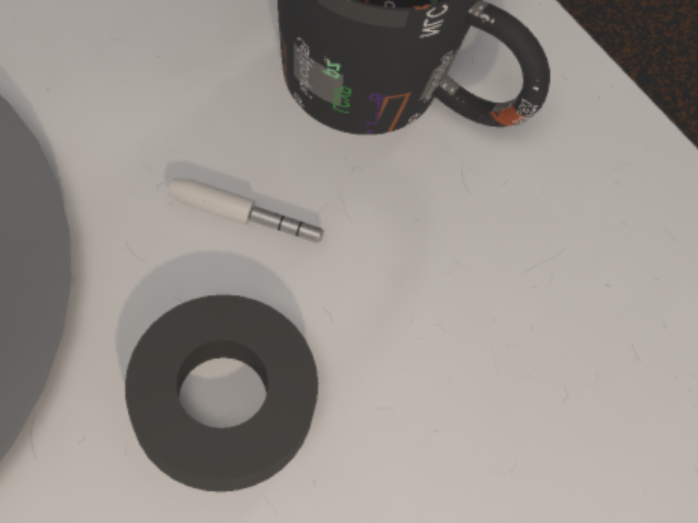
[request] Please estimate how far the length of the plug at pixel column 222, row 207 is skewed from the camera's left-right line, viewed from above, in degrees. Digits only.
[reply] 18
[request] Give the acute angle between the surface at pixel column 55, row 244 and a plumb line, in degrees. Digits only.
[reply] 77
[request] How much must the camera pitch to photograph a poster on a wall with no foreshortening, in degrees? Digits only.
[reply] 64
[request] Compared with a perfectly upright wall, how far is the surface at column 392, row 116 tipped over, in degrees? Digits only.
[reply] 6
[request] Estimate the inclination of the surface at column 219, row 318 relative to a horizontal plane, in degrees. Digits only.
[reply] 0
